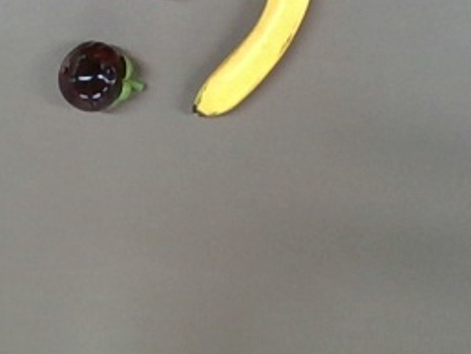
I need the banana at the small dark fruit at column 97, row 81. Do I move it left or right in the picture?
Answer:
left
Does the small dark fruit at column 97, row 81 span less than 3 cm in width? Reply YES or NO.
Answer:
NO
